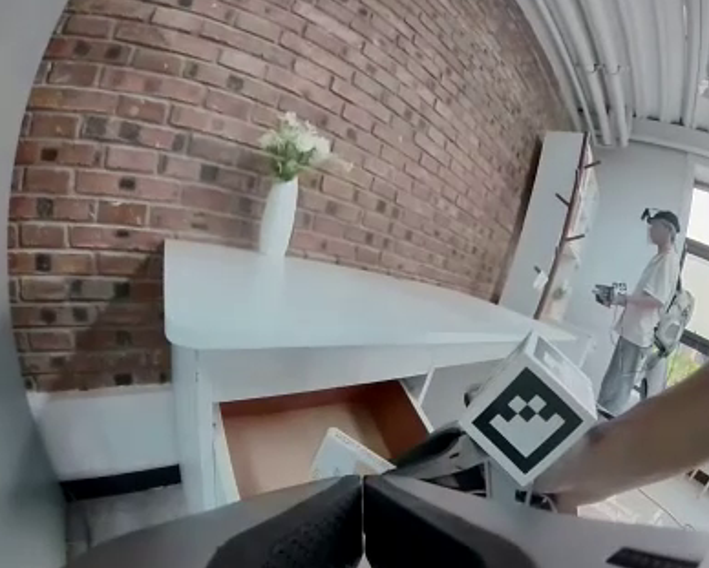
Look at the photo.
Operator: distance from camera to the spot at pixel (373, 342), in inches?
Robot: 8.7 in
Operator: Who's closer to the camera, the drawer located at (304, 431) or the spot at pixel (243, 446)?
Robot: the spot at pixel (243, 446)
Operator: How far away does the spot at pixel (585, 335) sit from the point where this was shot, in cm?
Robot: 123.7 cm
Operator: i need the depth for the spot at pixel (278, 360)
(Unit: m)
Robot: 0.237 m
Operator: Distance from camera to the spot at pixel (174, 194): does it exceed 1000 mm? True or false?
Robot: false
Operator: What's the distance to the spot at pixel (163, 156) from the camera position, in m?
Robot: 0.549 m
